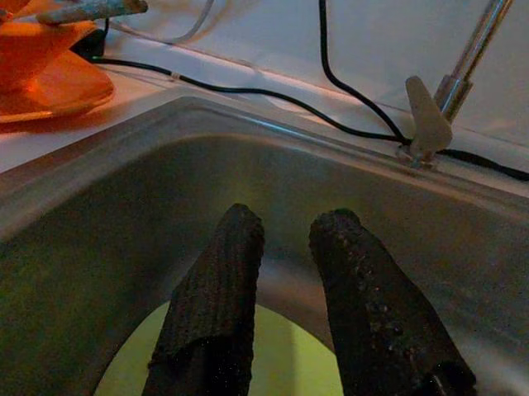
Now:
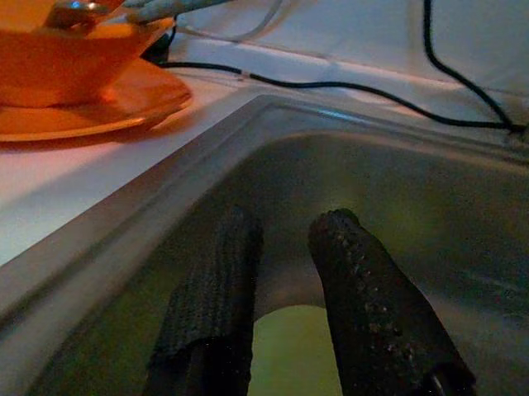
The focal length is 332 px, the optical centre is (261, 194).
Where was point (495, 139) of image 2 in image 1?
[390, 150]
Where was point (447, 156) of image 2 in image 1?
[340, 162]
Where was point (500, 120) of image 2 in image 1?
[393, 134]
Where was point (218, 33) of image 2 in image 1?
[153, 34]
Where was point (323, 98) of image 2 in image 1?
[245, 103]
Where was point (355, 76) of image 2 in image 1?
[276, 85]
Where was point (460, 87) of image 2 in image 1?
[360, 102]
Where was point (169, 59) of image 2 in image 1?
[104, 55]
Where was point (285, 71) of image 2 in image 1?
[214, 75]
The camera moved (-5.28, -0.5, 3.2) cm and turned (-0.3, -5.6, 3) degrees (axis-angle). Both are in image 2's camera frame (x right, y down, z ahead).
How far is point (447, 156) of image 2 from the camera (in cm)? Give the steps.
Match in image 1: (340, 162)
Lens distortion: small
With the camera's turn undone = (340, 162) rotated by (0.3, 5.6, -3) degrees = (373, 154)
Parallax in x = 373 − 447 = -74 px
Pixels from centre = 373 − 261 = 112 px
Depth = (focal length × move right − pixels from centre × move ahead) ÷ parallax = (332 × (-5.28) − 112 × 3.2) ÷ (-74) = (-1752.96 − 358.4) ÷ (-74) = -2111.36 ÷ (-74) = 28.5 cm
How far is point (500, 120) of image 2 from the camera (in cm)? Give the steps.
Match in image 1: (393, 134)
Lens distortion: small
With the camera's turn undone = (393, 134) rotated by (0.3, 5.6, -3) degrees = (429, 121)
Parallax in x = 429 − 500 = -71 px
Pixels from centre = 429 − 261 = 168 px
Depth = (focal length × move right − pixels from centre × move ahead) ÷ parallax = (332 × (-5.28) − 168 × 3.2) ÷ (-71) = (-1752.96 − 537.6) ÷ (-71) = -2290.56 ÷ (-71) = 32.3 cm
